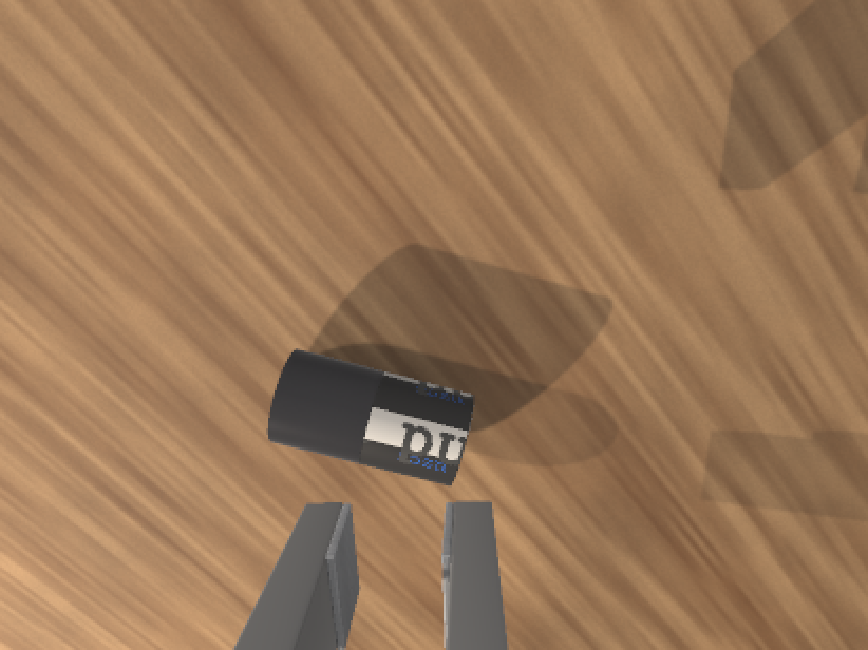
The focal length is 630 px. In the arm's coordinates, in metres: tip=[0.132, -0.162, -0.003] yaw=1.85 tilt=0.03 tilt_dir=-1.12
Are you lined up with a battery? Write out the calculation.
Battery: at (370, 416)
Going straight down, the gripper lands at: (418, 467)
Gap right in the image ≈ -0.011 m
Gap up in the image ≈ 0.015 m
Image right, in the arm's axes = (cos(yaw), sin(yaw)) = (cos(1.85), sin(1.85)) = (-0.276, 0.961)
Image up, in the arm's axes = (-sin(yaw), cos(yaw)) = (-0.961, -0.276)
Move = gap right * image right + gap up * image up = -0.011 * (-0.276, 0.961) + 0.015 * (-0.961, -0.276) = (-0.011, -0.015) m
Target = tip + move = (0.132, -0.162) + (-0.011, -0.015) = (0.121, -0.177) m
Distance to move = sqrt((-0.011)^2 + (-0.015)^2) = 0.019 m
Lined up (within 0.02 m)? 0.019 < 0.02, so yes
